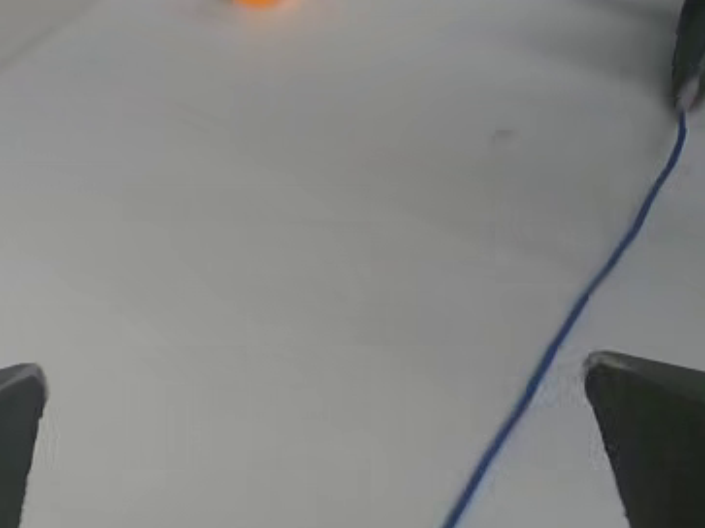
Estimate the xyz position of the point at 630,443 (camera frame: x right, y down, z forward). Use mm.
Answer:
(33, 21, 95)

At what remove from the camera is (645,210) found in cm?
27.6

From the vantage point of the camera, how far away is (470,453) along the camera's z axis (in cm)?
20.4

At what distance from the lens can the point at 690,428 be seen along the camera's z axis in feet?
0.270

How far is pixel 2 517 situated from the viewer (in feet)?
0.255

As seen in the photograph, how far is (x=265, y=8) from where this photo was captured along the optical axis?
0.375 metres

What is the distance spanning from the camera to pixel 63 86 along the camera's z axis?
13.07 inches

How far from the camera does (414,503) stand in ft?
0.632

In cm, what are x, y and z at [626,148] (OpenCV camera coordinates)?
(9.9, -4.2, 30.0)

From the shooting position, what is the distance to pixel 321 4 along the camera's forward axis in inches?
14.81

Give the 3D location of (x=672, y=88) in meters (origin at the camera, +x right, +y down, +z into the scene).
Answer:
(0.125, -0.069, 0.326)

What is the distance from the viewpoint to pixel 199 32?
14.25 inches
